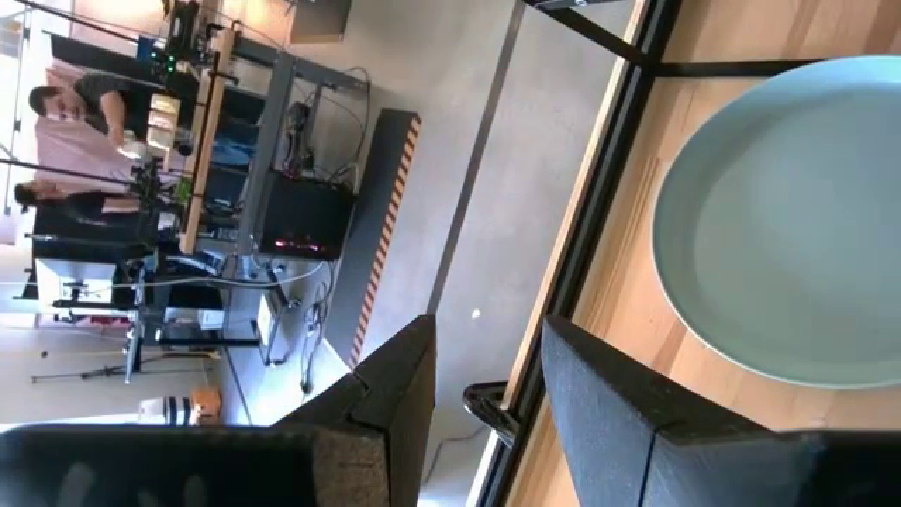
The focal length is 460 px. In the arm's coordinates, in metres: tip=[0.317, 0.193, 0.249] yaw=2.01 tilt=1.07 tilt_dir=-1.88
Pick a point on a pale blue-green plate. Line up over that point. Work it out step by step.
Pale blue-green plate: pixel (789, 240)
Going straight down, the gripper lands at: (835, 366)
Offset right in the image ≈ -0.009 m
Offset up in the image ≈ 0.078 m
Image right, in the arm's axes = (cos(yaw), sin(yaw)) = (cos(2.01), sin(2.01)) = (-0.425, 0.905)
Image up, in the arm's axes = (-sin(yaw), cos(yaw)) = (-0.905, -0.425)
Move = offset right × image right + offset up × image up = -0.009 × (-0.425, 0.905) + 0.078 × (-0.905, -0.425) = (-0.067, -0.041) m
Goal = tip + move = (0.317, 0.193) + (-0.067, -0.041) = (0.250, 0.152) m
Length of the move = √((-0.067)² + (-0.041)²) = 0.079 m
Lined up to begin with (within 0.02 m)? 0.079 ≥ 0.02, so no
